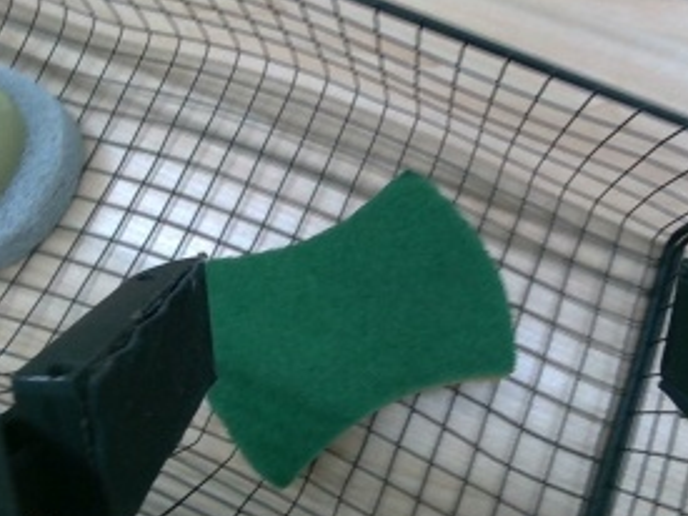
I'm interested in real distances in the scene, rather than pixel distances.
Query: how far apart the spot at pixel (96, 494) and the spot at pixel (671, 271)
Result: 0.200 meters
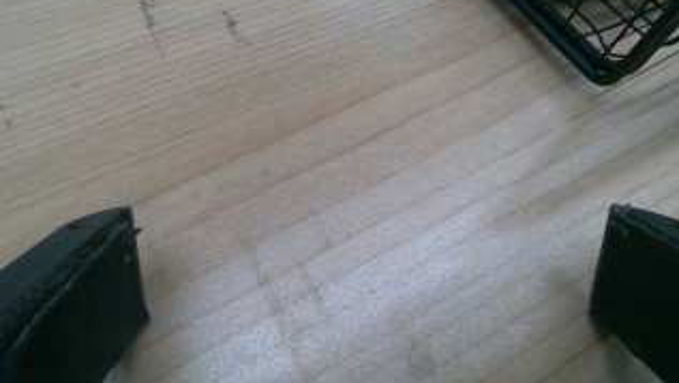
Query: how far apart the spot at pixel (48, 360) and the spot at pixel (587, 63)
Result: 0.130 meters
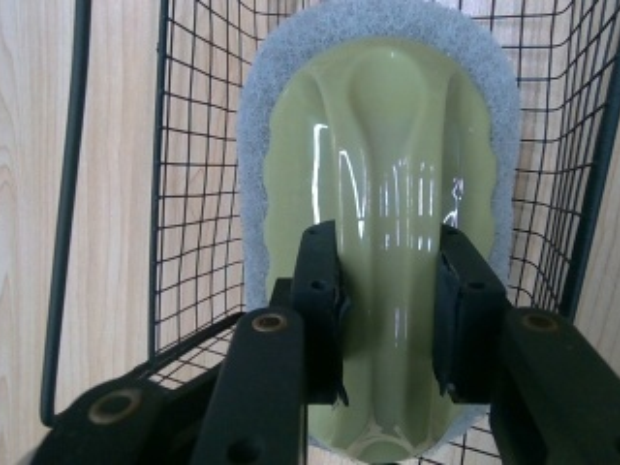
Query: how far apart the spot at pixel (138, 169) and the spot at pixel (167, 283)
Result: 0.074 meters
